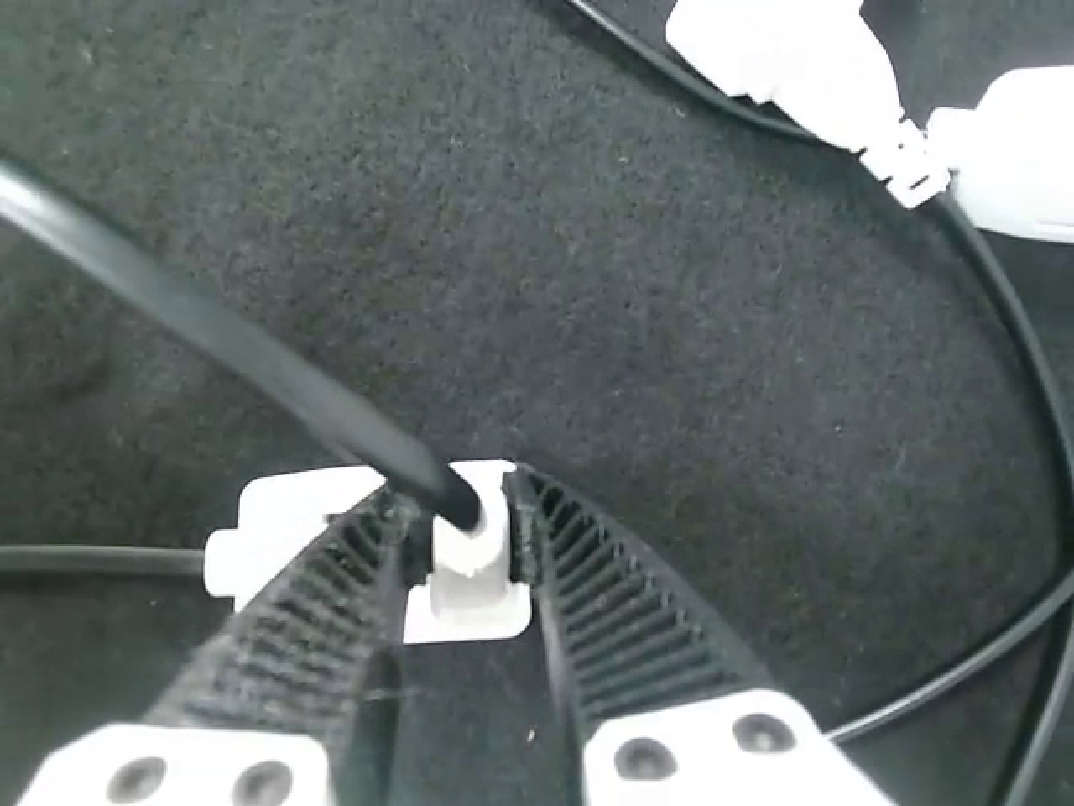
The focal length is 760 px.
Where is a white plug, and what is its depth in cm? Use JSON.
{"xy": [1009, 150], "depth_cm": 12.8}
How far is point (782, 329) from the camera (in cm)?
14.5
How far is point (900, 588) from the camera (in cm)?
14.1
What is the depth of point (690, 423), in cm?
14.4
